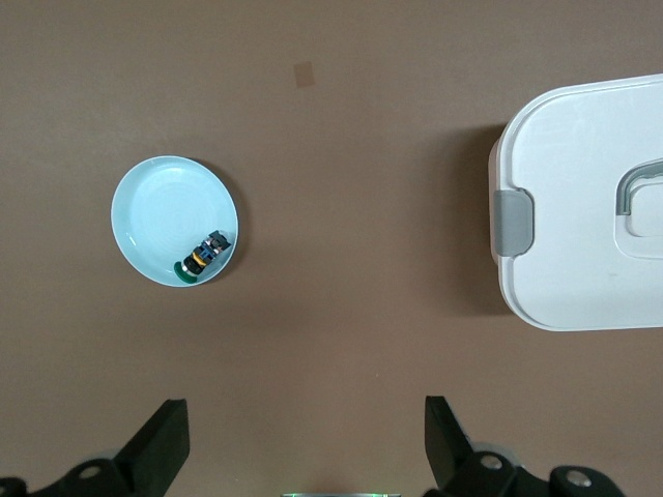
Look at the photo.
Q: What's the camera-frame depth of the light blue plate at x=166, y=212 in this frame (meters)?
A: 0.574 m
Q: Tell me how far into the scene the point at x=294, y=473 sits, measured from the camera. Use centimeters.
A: 65.1 cm
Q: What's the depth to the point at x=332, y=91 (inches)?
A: 20.5 in
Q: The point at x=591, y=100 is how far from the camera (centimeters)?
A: 35.5 cm
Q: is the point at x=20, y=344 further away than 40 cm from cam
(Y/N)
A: Y
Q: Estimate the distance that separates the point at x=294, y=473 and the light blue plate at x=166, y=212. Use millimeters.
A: 461 mm
